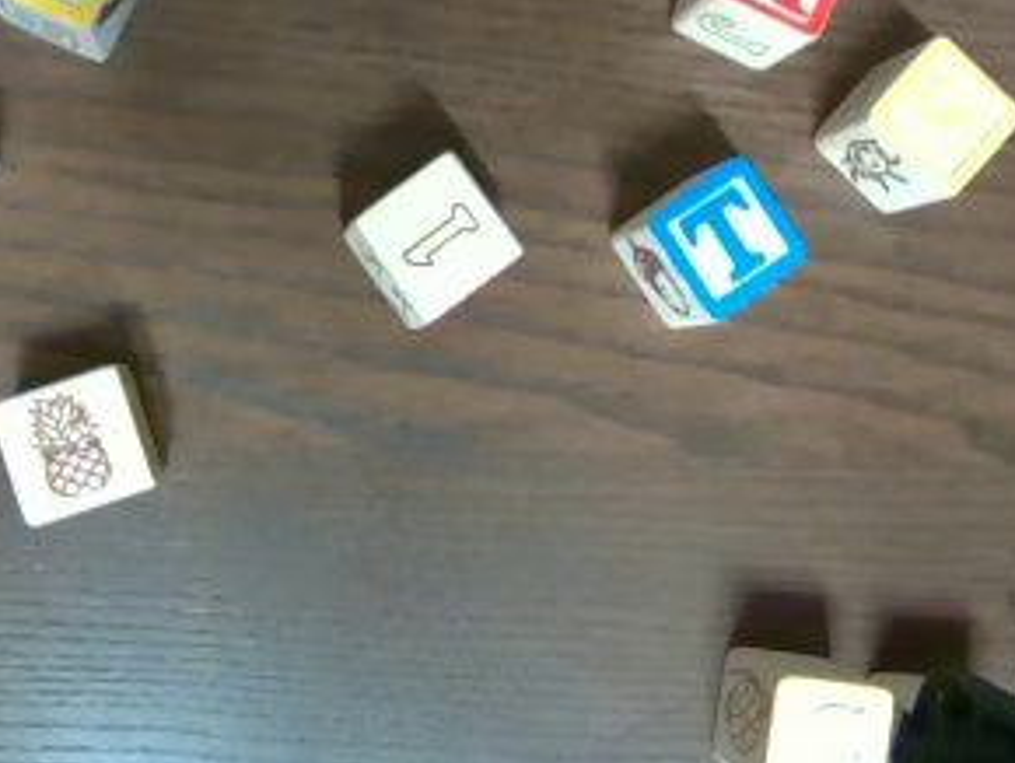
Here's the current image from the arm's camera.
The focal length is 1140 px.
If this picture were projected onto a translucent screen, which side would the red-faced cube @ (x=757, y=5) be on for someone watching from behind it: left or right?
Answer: left
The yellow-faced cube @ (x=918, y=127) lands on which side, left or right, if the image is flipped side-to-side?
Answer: left
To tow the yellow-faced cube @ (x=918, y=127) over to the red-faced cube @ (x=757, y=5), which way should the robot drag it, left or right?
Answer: left
